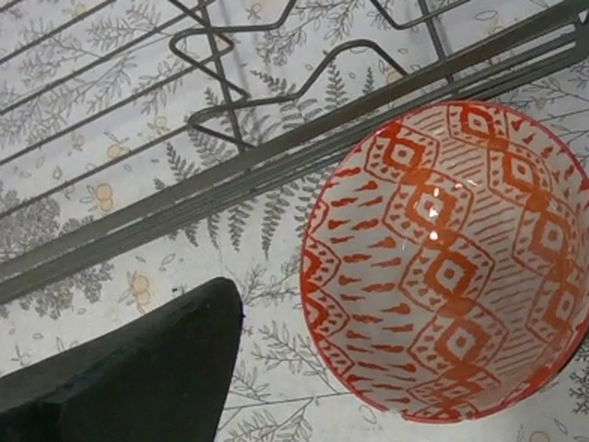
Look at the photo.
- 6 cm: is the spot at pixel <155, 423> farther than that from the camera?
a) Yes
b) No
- a
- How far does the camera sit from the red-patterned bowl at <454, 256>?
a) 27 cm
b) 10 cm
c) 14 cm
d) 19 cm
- a
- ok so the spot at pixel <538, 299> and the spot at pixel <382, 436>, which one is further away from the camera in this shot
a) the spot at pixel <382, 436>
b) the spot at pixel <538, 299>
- a
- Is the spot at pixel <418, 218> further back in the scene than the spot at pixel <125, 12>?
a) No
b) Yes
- a
